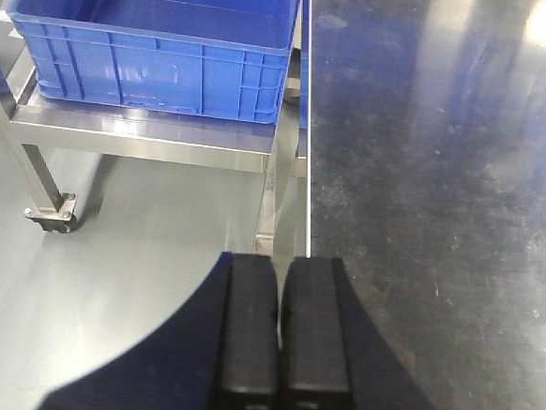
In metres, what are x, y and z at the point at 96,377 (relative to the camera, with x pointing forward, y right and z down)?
(0.071, -0.026, 0.026)

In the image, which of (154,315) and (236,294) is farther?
(154,315)

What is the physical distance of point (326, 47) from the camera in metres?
0.346

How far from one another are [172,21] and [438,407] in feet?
3.061

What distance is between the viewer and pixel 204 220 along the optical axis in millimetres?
1200

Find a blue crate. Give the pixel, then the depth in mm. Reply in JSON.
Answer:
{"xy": [159, 47], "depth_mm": 696}

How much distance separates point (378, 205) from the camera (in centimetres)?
26.5

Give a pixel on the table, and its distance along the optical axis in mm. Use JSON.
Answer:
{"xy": [431, 169], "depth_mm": 285}

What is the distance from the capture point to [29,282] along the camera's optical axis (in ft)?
3.471

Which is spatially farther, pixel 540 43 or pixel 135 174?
pixel 135 174

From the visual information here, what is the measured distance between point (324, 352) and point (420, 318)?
0.519 feet

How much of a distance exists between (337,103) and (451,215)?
0.104 m

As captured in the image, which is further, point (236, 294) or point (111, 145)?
point (111, 145)

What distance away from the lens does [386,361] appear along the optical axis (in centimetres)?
8.3

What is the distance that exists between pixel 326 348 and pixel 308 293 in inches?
0.65

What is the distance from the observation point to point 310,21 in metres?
0.367

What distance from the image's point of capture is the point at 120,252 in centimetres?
112.3

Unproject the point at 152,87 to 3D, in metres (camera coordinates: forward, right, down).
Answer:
(0.775, -0.201, -0.197)

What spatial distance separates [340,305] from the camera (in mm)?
99
